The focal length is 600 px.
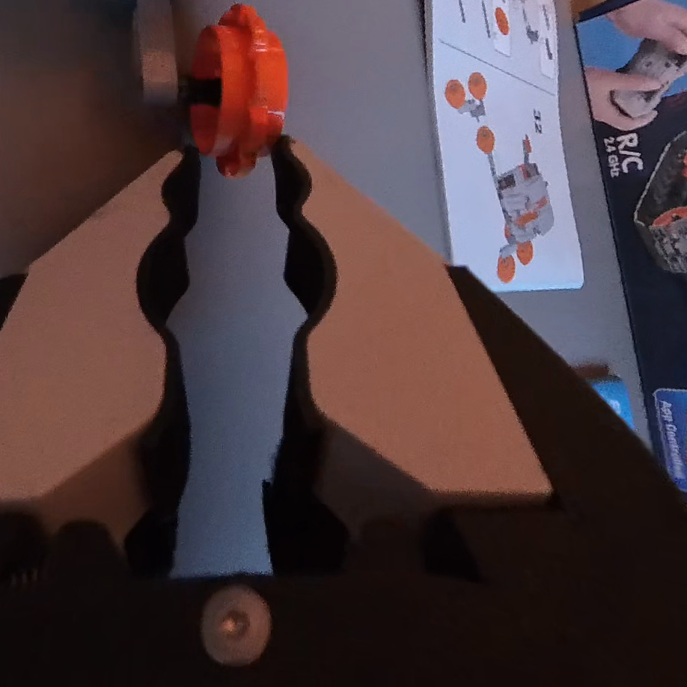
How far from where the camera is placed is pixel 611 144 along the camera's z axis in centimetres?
36.5

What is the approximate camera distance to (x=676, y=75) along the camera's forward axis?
1.102ft

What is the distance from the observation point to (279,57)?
0.399 ft

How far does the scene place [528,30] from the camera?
29.4 centimetres

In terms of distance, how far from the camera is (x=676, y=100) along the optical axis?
13.38 inches

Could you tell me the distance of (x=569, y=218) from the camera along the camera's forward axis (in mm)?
326
